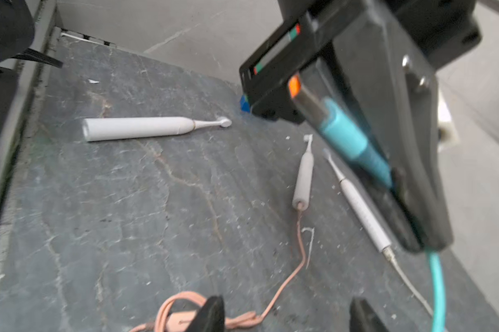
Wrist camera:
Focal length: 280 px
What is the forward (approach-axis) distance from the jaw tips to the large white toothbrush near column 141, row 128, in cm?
Estimated 26.3 cm.
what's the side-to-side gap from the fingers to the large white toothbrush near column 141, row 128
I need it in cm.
Estimate: 19.3 cm to the left.
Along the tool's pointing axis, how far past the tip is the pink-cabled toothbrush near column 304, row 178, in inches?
12.9 in forward.
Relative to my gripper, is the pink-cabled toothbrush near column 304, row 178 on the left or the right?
Right, judging by the image.
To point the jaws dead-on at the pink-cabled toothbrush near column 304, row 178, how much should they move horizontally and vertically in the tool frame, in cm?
Go 1.8 cm to the right and 15.2 cm down.
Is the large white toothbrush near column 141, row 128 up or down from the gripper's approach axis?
In the end effector's frame, pointing straight at the large white toothbrush near column 141, row 128 requires the gripper to move down.
